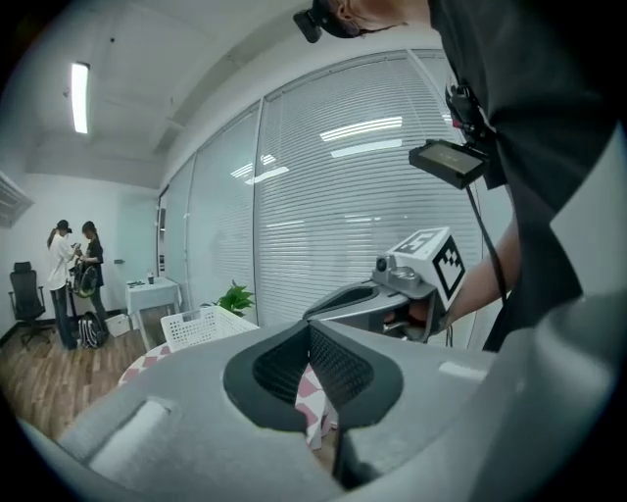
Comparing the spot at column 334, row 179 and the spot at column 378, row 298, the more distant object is the spot at column 334, row 179.
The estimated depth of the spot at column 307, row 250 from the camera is 71.2 cm.
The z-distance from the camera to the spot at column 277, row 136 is 80.3 cm.
